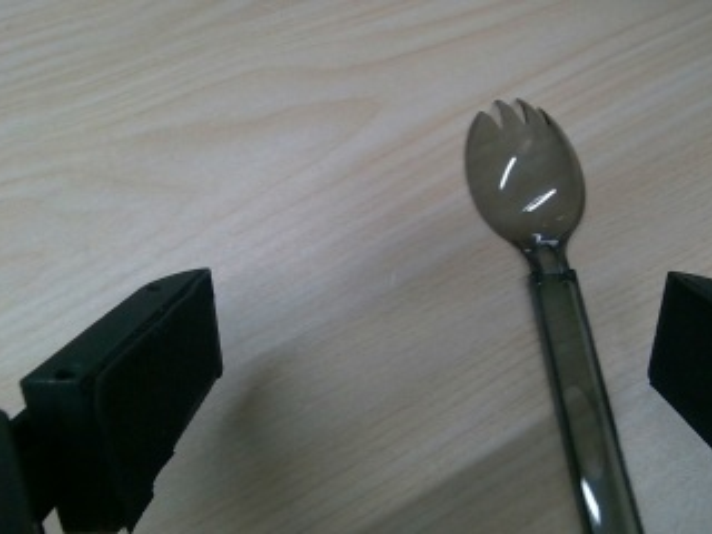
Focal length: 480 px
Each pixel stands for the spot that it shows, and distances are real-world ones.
### What's the length of the vector from pixel (412, 361) to pixel (501, 61)?
I get 9.6 cm.

### What's the as-the-crow-flies distance from pixel (515, 410) to pixel (706, 508)?
4.4 cm or so.

### Guess how far pixel (412, 361) is from the lens.
Pixel (412, 361) sits about 11.0 cm away.

### depth of pixel (515, 410)
About 10.5 cm from the camera.

### Which is nearer in depth, pixel (659, 167) or pixel (706, 508)?
The closer one is pixel (706, 508).

### Please tell me the depth of pixel (379, 492) as seen from the camera.
That's 10.0 cm.

